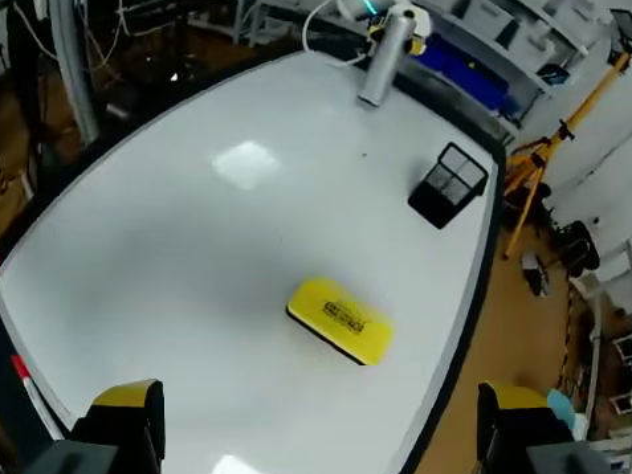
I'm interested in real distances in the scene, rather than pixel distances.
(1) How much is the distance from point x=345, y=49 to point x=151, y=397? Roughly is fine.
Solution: They're about 36 in apart.
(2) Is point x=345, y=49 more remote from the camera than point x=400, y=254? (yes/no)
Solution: yes
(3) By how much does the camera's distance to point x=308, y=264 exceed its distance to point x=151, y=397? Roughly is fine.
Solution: 10 in more distance.
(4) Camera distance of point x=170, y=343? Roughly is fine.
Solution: About 10 in from the camera.
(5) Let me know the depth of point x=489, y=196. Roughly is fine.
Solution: It's 19 in away.
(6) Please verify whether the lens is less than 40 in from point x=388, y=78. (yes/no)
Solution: yes
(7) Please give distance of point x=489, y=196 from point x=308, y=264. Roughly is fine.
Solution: I get 17 in.
